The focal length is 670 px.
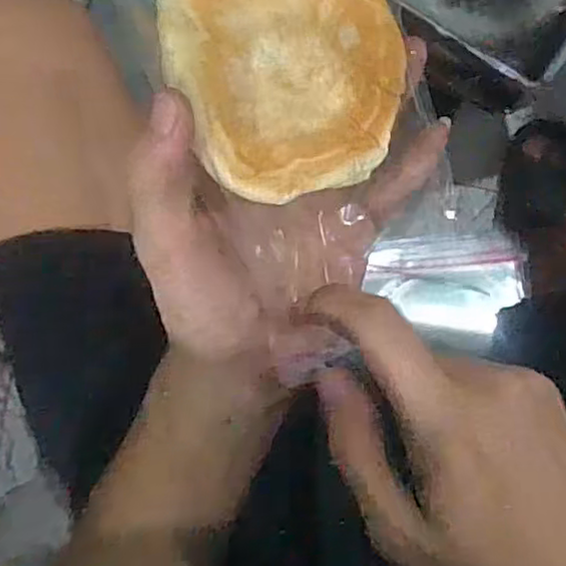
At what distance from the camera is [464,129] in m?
0.761

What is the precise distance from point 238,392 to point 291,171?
87mm

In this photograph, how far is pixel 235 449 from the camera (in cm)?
28.1

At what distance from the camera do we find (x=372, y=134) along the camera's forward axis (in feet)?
0.825

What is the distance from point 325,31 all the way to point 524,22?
0.245 m

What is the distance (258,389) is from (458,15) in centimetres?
29.9

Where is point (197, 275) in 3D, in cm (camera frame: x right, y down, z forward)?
(-2.8, -0.4, 25.0)

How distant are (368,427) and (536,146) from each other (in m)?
0.605

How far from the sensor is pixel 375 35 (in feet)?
0.817

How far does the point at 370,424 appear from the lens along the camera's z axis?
0.792 ft

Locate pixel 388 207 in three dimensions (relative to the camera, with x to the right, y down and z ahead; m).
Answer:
(0.046, -0.032, 0.281)

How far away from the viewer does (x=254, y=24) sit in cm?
24.8

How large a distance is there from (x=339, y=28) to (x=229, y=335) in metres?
0.124

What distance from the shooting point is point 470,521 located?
227 mm

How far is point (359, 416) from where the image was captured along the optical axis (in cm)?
24.2

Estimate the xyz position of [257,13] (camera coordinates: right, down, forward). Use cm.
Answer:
(-0.9, -10.2, 24.8)

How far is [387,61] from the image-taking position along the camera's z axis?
250mm
